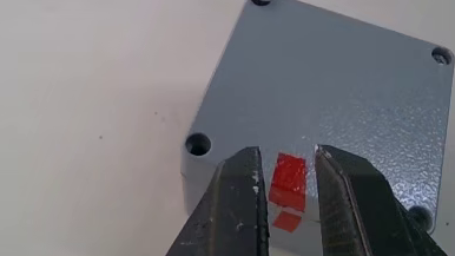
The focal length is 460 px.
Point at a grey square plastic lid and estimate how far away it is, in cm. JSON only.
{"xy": [308, 77], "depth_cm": 15.4}
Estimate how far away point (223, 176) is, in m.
0.081
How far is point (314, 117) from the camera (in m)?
0.146
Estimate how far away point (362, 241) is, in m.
0.067
